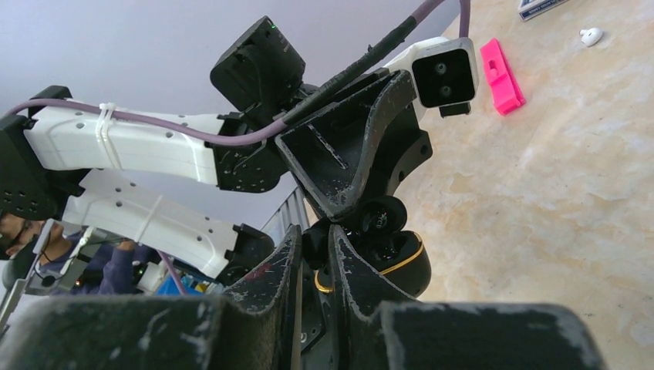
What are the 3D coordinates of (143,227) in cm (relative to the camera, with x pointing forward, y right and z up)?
(40.4, -22.4, -4.9)

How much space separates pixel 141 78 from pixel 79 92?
0.116 m

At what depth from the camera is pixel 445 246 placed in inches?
14.53

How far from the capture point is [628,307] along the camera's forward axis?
22.3 centimetres

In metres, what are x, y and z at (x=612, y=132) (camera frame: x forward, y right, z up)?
(0.290, 0.252, 0.048)

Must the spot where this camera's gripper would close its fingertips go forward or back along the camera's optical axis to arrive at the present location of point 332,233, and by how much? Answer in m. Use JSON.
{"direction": "back", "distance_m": 0.018}

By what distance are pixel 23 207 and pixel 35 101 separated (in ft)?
0.378

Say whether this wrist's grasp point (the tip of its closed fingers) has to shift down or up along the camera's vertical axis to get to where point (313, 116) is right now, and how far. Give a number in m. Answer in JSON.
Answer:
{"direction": "up", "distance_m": 0.066}

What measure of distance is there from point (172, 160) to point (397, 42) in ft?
0.822

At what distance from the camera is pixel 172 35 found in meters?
0.602

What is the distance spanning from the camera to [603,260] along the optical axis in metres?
0.247

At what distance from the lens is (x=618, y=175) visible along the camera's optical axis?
0.881 ft

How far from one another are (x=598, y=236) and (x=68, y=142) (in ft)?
1.559

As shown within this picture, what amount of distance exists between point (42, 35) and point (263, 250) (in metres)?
0.535

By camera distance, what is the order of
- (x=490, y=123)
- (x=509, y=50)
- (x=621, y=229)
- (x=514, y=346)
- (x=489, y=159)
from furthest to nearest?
1. (x=509, y=50)
2. (x=490, y=123)
3. (x=489, y=159)
4. (x=621, y=229)
5. (x=514, y=346)

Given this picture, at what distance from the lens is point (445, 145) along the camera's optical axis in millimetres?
459

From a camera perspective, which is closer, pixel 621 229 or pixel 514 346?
pixel 514 346

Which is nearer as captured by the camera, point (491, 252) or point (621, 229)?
point (621, 229)

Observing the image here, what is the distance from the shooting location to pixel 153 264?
1.374 metres

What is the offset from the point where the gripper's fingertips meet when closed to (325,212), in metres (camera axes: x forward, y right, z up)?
(0.017, 0.003, 0.008)

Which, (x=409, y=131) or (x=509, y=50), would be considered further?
(x=509, y=50)

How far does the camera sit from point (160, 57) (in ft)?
2.018

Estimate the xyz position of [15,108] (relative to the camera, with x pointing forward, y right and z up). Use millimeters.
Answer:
(327, -309, 78)

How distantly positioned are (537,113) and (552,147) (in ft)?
0.182

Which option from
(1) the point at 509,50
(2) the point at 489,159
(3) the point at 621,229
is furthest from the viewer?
(1) the point at 509,50

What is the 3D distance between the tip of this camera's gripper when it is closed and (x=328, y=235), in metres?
0.005

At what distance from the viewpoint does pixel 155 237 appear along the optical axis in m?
0.412
